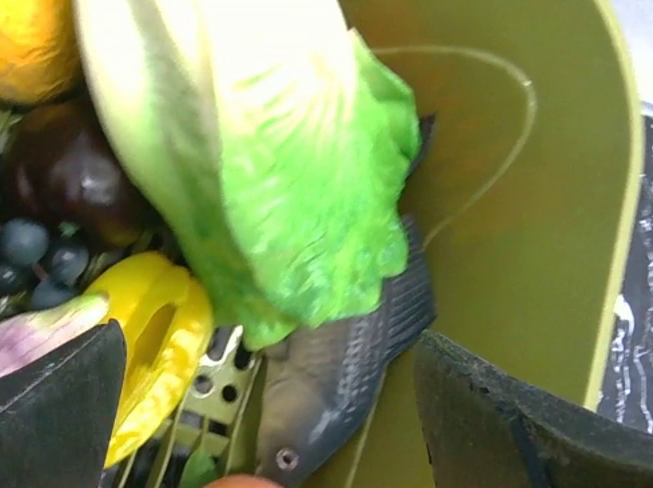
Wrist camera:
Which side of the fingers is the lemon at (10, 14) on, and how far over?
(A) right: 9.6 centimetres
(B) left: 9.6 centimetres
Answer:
B
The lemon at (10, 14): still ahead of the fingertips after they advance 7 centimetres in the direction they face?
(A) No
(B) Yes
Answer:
B
